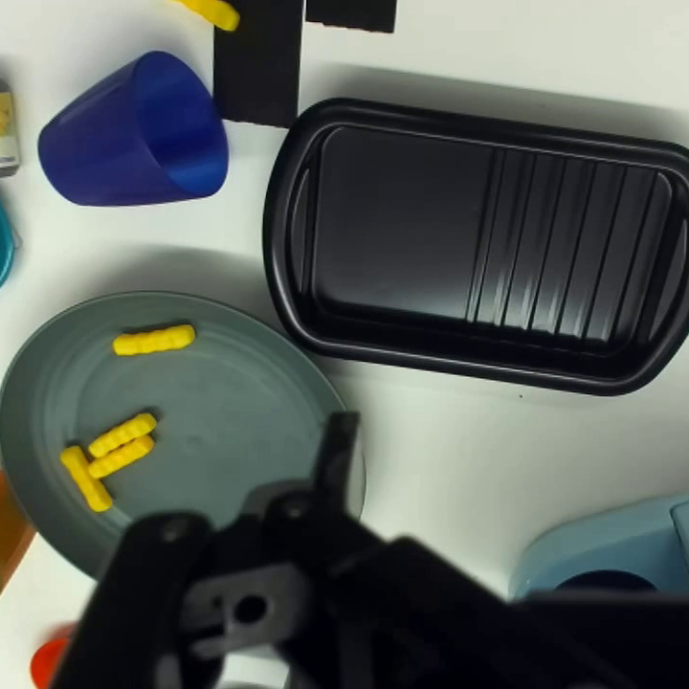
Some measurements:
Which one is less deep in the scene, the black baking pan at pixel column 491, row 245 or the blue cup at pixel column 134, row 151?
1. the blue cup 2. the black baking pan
1.
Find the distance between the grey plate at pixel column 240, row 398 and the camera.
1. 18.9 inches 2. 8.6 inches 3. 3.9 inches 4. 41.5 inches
1.
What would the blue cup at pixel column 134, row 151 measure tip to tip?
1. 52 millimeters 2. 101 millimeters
2.
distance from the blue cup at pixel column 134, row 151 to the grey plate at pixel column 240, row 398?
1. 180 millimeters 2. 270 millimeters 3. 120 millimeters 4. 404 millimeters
1.
